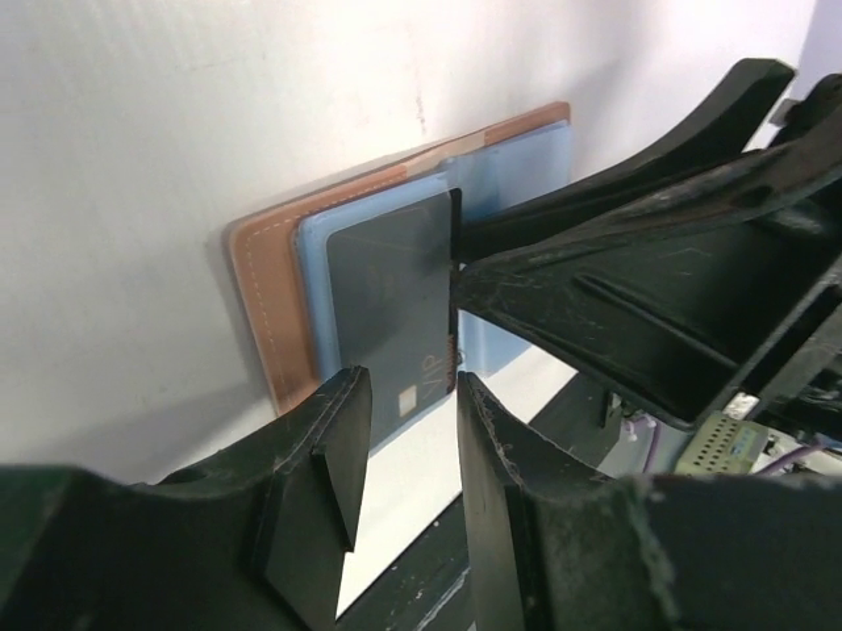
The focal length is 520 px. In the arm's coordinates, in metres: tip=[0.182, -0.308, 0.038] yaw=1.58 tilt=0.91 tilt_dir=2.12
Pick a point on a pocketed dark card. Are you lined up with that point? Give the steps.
Pocketed dark card: at (390, 263)
Spot straight below the gripper: (360, 349)
Error right in the image ≈ 0.013 m
Error up in the image ≈ 0.026 m
Image right, in the arm's axes = (cos(yaw), sin(yaw)) = (cos(1.58), sin(1.58)) = (-0.009, 1.000)
Image up, in the arm's axes = (-sin(yaw), cos(yaw)) = (-1.000, -0.009)
Move = error right × image right + error up × image up = 0.013 × (-0.009, 1.000) + 0.026 × (-1.000, -0.009) = (-0.026, 0.013) m
New position = tip + move = (0.182, -0.308) + (-0.026, 0.013) = (0.156, -0.295) m
Length of the move = √((-0.026)² + 0.013²) = 0.029 m
Lined up (within 0.02 m)? 0.029 ≥ 0.02, so no
